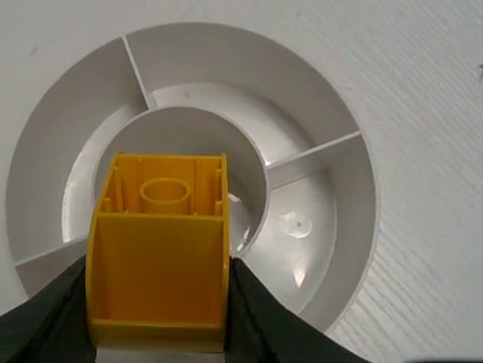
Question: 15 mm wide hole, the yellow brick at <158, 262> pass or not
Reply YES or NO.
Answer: NO

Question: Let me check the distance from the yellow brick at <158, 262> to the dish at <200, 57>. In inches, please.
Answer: approx 5.9 in

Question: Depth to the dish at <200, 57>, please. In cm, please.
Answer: Roughly 25.1 cm from the viewpoint.

